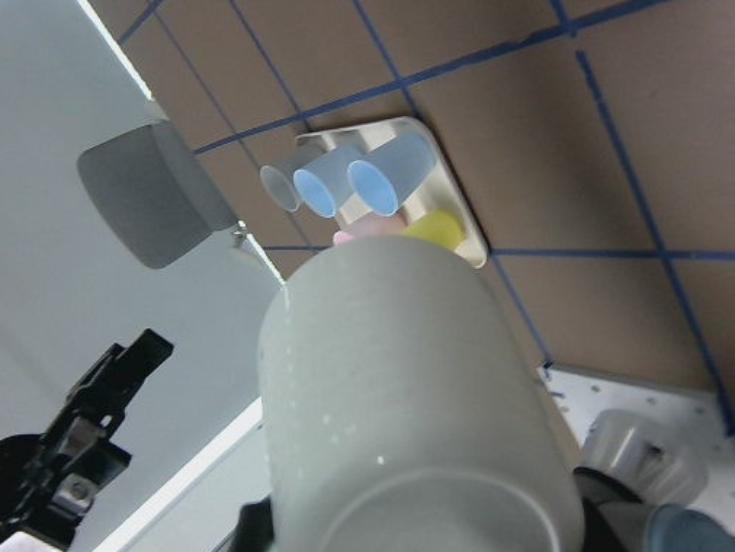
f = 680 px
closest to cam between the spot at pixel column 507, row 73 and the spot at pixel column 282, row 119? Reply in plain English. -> Weighing the spot at pixel column 507, row 73 against the spot at pixel column 282, row 119 for camera distance, the nearer is the spot at pixel column 507, row 73.
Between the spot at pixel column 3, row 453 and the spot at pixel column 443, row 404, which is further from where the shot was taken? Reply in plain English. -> Of the spot at pixel column 443, row 404 and the spot at pixel column 3, row 453, the more remote from the camera is the spot at pixel column 3, row 453.
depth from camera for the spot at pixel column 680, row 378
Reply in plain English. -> Measured from the camera, the spot at pixel column 680, row 378 is 0.753 metres away.
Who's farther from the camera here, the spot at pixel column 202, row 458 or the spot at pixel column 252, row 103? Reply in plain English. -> Of the spot at pixel column 202, row 458 and the spot at pixel column 252, row 103, the more distant from the viewpoint is the spot at pixel column 202, row 458.
